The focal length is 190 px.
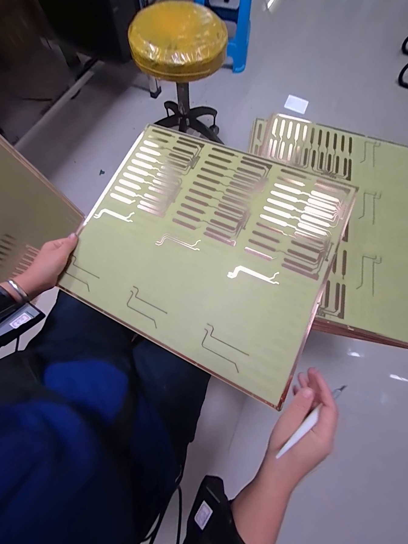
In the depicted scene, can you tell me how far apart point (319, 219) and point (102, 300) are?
447 millimetres

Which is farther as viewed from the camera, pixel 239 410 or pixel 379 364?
pixel 379 364

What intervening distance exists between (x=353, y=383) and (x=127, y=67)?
267.5cm

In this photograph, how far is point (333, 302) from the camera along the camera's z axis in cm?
35.6

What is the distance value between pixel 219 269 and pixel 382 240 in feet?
1.131

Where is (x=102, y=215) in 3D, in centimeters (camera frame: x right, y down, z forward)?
(-22.3, -12.3, 42.5)

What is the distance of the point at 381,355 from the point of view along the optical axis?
59.09 inches

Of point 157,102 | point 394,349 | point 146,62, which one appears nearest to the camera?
point 146,62

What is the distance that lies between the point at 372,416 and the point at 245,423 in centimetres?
129.9

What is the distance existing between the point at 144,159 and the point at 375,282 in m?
0.552

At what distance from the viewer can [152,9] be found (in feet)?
2.123

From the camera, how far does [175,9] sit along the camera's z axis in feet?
2.098

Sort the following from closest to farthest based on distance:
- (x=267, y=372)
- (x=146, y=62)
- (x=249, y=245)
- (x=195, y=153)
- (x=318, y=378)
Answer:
(x=318, y=378) → (x=267, y=372) → (x=249, y=245) → (x=195, y=153) → (x=146, y=62)

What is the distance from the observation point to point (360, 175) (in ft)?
1.448

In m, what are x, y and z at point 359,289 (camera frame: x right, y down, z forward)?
(0.293, 0.032, 0.365)

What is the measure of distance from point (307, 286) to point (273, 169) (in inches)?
9.89

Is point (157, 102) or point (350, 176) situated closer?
point (350, 176)

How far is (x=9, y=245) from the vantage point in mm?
654

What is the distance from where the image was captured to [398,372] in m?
1.393

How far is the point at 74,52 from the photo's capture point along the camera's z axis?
3.692 ft

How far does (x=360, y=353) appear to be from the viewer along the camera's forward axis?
1.558m

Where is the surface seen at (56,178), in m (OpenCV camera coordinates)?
(-0.728, -0.462, 0.952)

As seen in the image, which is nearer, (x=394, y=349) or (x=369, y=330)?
(x=369, y=330)
